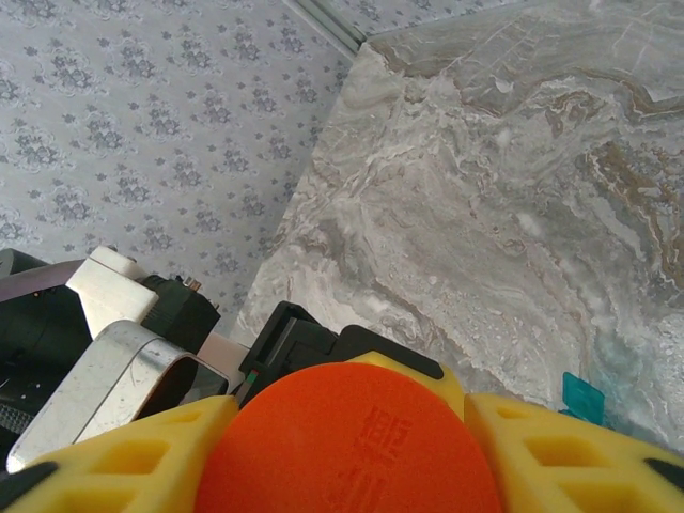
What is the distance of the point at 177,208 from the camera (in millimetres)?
693

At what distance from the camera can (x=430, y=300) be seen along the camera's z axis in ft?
1.48

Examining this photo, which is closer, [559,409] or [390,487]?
[390,487]

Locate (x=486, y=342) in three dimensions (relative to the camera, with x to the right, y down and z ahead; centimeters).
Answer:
(13.4, 8.0, 38.9)

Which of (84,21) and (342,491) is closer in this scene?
(342,491)

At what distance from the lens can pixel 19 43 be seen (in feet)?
1.73

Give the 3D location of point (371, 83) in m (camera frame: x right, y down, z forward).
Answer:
(0.045, -0.280, 0.672)

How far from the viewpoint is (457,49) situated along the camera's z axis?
1.800ft

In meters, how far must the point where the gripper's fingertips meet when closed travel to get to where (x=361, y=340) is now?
0.06

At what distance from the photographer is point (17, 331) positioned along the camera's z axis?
0.15 m

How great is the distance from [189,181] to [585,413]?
2.069 feet

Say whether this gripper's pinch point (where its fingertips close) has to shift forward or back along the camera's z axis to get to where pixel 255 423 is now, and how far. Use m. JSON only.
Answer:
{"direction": "back", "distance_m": 0.022}

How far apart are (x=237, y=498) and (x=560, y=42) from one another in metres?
0.52

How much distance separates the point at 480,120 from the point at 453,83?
85 millimetres

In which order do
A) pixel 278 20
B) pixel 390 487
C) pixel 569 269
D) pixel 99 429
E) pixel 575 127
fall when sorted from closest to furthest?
pixel 390 487, pixel 99 429, pixel 569 269, pixel 575 127, pixel 278 20

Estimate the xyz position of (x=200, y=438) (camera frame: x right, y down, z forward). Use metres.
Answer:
(-0.025, 0.032, 0.072)

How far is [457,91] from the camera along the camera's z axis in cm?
52.5

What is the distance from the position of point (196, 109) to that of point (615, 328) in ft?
2.09

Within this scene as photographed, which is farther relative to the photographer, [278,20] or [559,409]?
[278,20]

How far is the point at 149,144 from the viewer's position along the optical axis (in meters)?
0.64

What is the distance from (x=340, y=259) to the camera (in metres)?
0.58

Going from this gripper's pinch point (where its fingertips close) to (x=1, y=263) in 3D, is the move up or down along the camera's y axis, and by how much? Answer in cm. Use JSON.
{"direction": "up", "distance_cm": 3.3}

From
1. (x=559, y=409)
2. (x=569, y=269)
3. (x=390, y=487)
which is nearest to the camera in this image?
(x=390, y=487)

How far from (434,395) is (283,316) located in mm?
108

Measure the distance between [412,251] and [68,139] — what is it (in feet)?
1.65

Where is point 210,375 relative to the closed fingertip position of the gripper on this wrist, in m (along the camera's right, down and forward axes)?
(-0.040, -0.001, 0.029)

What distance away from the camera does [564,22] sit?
442mm
